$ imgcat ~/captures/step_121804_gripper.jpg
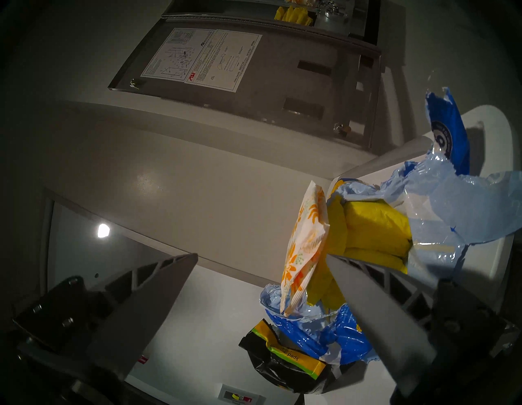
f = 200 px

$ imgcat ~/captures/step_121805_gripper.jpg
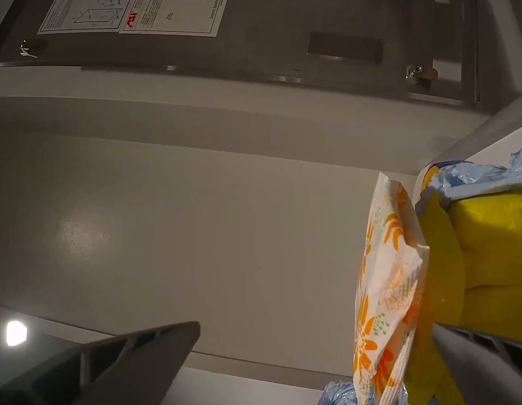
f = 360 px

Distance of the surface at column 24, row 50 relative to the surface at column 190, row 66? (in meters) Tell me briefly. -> It's about 0.256 m.
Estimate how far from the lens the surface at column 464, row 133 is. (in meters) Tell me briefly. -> I'd estimate 0.454 m.
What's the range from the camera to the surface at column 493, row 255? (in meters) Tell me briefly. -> It's 0.178 m away.
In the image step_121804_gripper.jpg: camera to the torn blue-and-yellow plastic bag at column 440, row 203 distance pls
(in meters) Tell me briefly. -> Looks like 0.140 m.
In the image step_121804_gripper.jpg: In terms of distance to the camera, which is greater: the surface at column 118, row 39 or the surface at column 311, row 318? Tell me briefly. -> The more distant is the surface at column 118, row 39.
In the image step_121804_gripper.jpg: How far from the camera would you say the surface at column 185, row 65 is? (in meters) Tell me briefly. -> Around 0.458 m.
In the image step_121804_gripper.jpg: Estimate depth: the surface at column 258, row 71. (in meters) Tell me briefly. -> 0.444 m, roughly.
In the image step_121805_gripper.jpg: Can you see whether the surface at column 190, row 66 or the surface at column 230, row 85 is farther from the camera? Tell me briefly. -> The surface at column 230, row 85 is farther.
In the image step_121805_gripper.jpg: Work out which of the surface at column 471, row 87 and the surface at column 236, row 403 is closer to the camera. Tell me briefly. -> The surface at column 471, row 87 is the nearer one.
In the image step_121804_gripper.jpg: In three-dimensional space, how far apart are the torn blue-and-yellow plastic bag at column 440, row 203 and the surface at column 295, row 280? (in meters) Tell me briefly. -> approx 0.142 m
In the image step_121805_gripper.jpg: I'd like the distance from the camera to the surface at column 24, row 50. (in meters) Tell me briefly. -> The surface at column 24, row 50 sits about 0.487 m away.
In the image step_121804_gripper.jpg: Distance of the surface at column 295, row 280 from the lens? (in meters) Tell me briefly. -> Estimated at 0.187 m.
